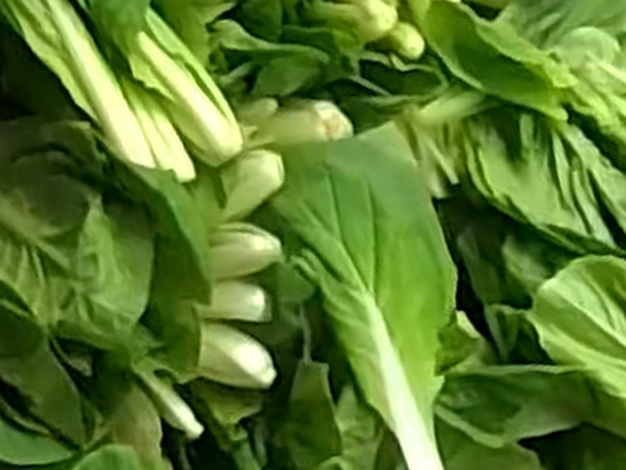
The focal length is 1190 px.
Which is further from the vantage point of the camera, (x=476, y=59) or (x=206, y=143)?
(x=476, y=59)

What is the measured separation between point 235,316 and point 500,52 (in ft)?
0.539

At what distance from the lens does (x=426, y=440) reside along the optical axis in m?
0.469

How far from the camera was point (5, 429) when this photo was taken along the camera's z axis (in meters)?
0.467

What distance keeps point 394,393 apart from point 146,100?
0.154 metres

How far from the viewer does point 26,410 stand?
0.464 m

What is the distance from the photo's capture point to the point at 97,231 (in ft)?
1.506

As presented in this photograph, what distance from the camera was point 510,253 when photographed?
0.505 metres

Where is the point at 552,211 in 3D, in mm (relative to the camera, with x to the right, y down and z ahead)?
(102, -10, 507)

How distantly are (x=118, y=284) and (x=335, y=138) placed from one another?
11.9 centimetres

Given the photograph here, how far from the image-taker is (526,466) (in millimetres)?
482

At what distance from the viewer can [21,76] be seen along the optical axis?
0.565m

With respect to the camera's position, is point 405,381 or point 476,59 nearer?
point 405,381

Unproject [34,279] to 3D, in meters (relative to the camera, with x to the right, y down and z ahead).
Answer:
(-0.115, 0.018, 0.494)

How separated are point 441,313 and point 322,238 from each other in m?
0.057

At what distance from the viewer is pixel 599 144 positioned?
0.512 m

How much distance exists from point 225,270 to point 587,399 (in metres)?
0.155

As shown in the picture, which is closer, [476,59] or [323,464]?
[323,464]

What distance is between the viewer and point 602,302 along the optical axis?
47.7 cm

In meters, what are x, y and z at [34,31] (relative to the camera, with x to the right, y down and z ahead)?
(-0.114, -0.084, 0.489)
